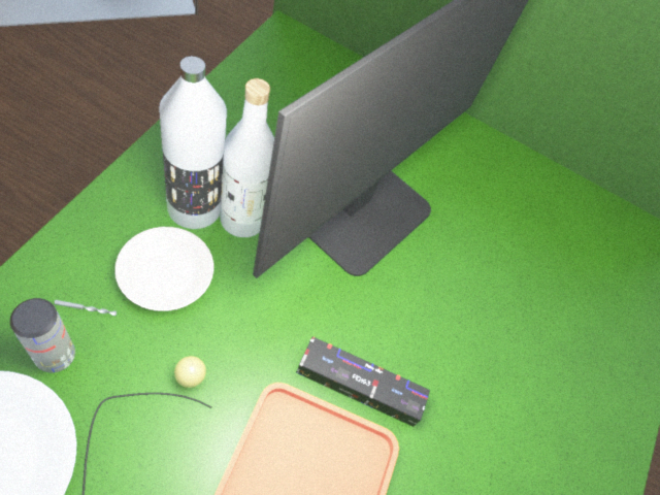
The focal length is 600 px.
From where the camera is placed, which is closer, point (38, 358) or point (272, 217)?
point (272, 217)

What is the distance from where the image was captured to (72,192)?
1681 millimetres

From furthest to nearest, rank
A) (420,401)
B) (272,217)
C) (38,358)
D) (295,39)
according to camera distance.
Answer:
(295,39)
(420,401)
(38,358)
(272,217)

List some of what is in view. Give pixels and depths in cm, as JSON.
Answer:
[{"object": "plate", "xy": [164, 268], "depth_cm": 93.2}, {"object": "can", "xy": [42, 334], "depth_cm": 72.1}, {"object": "ball", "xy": [190, 371], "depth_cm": 82.0}, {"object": "monitor", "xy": [374, 137], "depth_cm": 80.7}]

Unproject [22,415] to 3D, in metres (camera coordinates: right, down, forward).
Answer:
(-0.403, 0.219, 0.786)

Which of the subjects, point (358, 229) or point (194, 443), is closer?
point (194, 443)

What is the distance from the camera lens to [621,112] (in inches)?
42.05

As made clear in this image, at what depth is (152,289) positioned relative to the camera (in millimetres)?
911

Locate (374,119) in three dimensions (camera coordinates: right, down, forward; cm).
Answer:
(5.6, -16.2, 75.7)

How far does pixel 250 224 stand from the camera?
96.0 cm

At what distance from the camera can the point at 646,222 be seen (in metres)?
1.176

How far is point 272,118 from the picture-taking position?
1.135 metres

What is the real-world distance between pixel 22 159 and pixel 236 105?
0.901 m

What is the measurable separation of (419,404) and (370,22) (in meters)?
0.754

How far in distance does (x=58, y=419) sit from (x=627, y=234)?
1.025m

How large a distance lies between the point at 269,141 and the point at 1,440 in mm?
521

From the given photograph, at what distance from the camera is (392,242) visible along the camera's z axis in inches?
40.49

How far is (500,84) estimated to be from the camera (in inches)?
45.22
